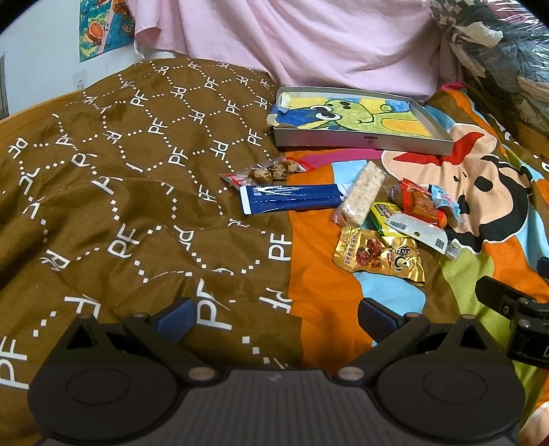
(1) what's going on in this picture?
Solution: a black gripper is over a colorful, rumpled cover with several small packets and a shallow box with a cartoon-like design lying on it.
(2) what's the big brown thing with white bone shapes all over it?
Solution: it's a piece of fabric that looks like a quilt or blanket.
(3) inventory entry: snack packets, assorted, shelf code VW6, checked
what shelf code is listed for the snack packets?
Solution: the shelf code is VW6.
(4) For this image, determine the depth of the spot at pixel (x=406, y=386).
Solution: approximately 1.9 inches
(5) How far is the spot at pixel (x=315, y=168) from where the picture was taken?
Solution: approximately 15.8 inches
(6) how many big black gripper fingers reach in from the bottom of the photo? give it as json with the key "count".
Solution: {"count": 2}
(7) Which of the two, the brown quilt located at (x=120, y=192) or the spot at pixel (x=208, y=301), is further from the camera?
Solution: the brown quilt located at (x=120, y=192)
